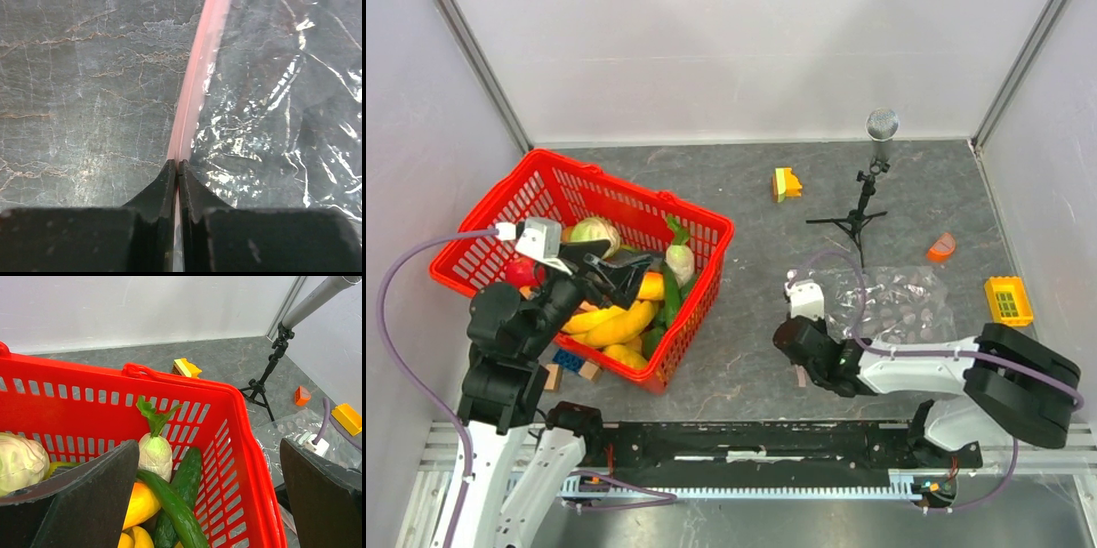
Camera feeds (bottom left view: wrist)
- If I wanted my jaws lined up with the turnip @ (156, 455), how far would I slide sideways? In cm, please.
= left by 7.5
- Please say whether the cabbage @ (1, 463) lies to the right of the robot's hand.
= Nope.
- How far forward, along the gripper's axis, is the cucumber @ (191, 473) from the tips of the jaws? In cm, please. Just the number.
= 8.3
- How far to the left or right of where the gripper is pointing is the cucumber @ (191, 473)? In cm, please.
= left by 2.8
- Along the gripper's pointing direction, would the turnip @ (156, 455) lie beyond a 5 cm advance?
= Yep.
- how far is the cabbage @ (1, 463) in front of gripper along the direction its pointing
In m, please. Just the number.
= 0.055
